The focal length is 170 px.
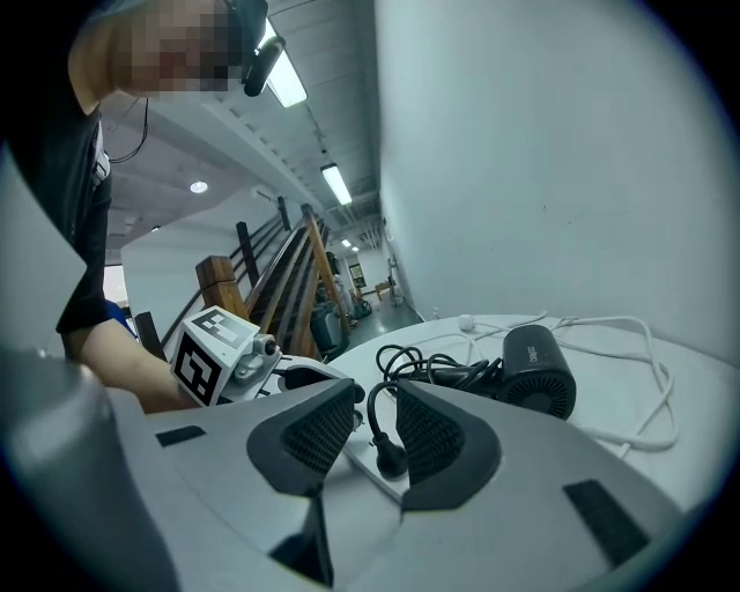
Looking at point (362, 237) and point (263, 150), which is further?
point (362, 237)

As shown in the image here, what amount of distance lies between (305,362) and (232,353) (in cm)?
9.8

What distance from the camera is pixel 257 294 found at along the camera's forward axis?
113.4 cm

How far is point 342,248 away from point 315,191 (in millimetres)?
1894

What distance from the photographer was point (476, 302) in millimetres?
737

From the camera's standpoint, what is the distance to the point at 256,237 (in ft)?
10.929

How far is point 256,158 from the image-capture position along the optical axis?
4.155 ft

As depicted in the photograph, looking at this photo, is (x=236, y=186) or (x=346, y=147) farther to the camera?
(x=236, y=186)

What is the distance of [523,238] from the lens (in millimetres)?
351

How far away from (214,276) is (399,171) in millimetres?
1501

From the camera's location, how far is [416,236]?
146.6 cm

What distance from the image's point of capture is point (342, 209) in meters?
3.455

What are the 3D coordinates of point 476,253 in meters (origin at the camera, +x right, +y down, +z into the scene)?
(0.420, -0.168, 0.615)

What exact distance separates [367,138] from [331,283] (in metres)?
2.185

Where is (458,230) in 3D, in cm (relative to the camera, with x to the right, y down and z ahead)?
(39.4, -29.5, 70.6)

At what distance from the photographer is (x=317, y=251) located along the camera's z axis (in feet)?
8.996

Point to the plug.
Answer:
[387, 449]
